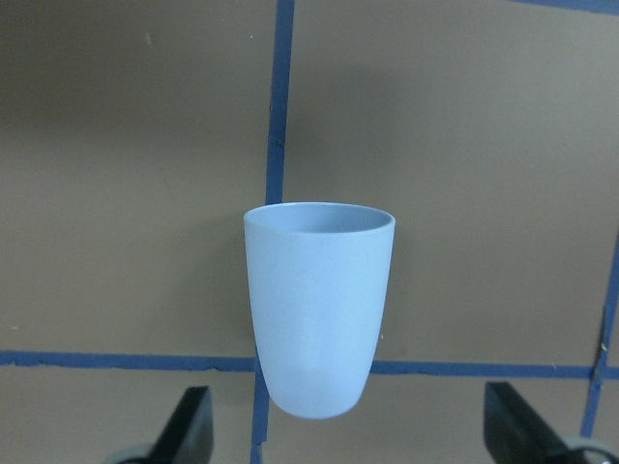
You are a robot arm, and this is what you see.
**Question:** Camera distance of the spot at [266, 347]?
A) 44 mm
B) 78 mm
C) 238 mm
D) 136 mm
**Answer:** C

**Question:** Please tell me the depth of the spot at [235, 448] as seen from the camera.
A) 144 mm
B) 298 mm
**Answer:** B

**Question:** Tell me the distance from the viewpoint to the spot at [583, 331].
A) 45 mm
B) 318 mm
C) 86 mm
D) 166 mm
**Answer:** B

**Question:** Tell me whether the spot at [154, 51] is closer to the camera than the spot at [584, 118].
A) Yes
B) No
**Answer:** A

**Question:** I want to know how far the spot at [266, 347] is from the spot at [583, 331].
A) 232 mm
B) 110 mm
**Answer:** A

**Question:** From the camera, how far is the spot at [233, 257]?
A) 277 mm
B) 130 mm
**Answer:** A

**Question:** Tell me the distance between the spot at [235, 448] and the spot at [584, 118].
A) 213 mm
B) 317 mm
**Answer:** B

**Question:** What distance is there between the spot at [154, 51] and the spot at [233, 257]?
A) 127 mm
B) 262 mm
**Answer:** A

